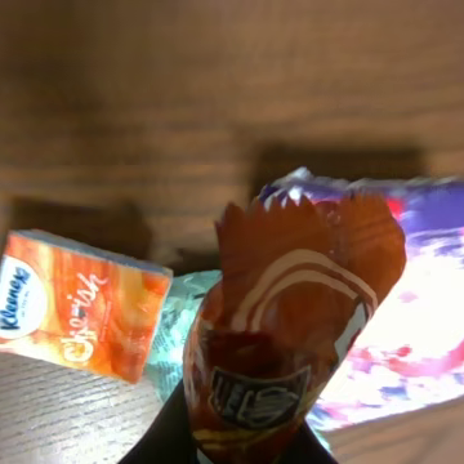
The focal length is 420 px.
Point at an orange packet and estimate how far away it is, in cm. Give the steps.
Position in the image: (79, 295)
Edges: (60, 364), (92, 247)
Size in the image = sqrt((92 - 60)^2 + (364 - 247)^2) = 121 px
Physical size: about 5.4 cm
Depth = focal length * physical size / size in the image = 420 * 5.4 / 121 = 18.7 cm
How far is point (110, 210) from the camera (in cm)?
21.6
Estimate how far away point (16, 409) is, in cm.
20.5
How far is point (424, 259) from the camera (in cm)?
20.6
